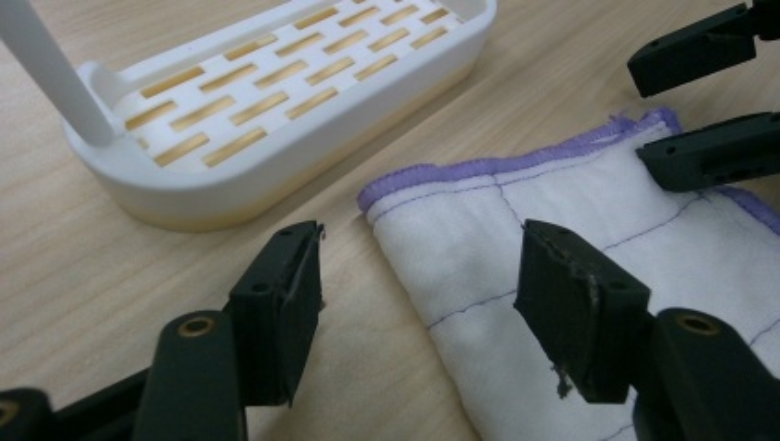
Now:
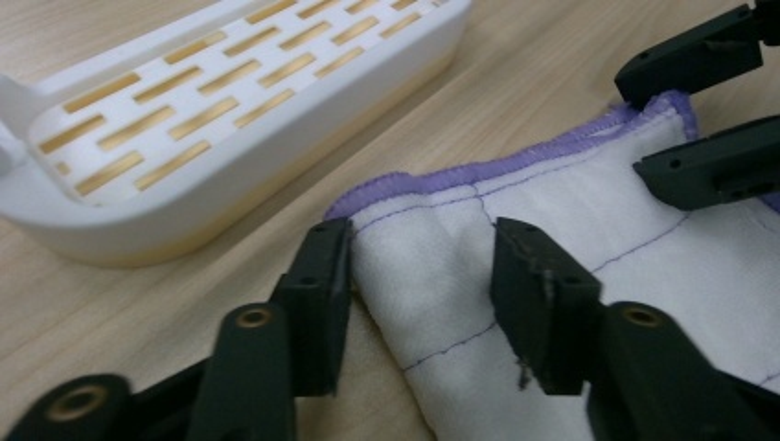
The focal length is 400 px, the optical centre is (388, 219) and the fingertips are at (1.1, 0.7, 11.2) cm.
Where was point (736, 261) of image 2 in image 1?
[716, 254]
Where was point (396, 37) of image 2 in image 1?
[425, 48]
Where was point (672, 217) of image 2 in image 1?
[661, 213]
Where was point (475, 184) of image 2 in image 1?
[495, 175]
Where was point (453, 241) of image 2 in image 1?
[473, 219]
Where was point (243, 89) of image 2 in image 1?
[293, 85]
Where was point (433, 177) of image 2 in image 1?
[458, 167]
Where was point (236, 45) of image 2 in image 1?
[285, 47]
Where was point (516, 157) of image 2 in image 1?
[528, 156]
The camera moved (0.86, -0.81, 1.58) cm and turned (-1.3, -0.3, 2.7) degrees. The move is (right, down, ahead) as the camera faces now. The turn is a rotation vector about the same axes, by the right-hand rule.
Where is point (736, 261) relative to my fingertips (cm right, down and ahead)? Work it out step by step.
Same point in image 1: (716, 254)
Lens distortion: small
With the camera's turn undone = (716, 254) rotated by (1.3, 0.3, -2.7) degrees = (720, 229)
Parallax in y = 229 - 261 = -32 px
Pixels from centre = 229 - 219 = 10 px
Depth = (focal length · move down - pixels from centre · move ahead) / parallax = (400 · (-0.81) - 10 · 1.58) / (-32) = (-324 - 15.8) / (-32) = -339.8 / (-32) = 10.6 cm
Right of the camera ≈ 9.4 cm
Down from the camera ≈ 1.1 cm
From the fingertips = (right, down, depth) - fingertips = (9.4, 1.1, 10.6) - (1.1, 0.7, 11.2) = (8.3, 0.4, -0.6) cm
Between the fingers? no
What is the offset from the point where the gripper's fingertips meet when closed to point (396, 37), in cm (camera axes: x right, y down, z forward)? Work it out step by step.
Same point in image 1: (425, 48)
Lens distortion: small
With the camera's turn undone = (425, 48) rotated by (1.3, 0.3, -2.7) degrees = (419, 35)
Parallax in x = 419 - 396 = 23 px
Pixels from centre = 419 - 388 = 31 px
Depth = (focal length · move right - pixels from centre · move ahead) / parallax = (400 · 0.86 - 31 · 1.58) / 23 = (344 - 48.98) / 23 = 295.02 / 23 = 12.8 cm
Right of the camera = (x - centre x) · depth / focal length = (396 - 388) · 12.8 / 400 = 0.3 cm
Down from the camera = (y - centre y) · depth / focal length = (37 - 219) · 12.8 / 400 = -5.8 cm
From the fingertips = (right, down, depth) - fingertips = (0.3, -5.8, 12.8) - (1.1, 0.7, 11.2) = (-0.8, -6.5, 1.6) cm
Between the fingers? no
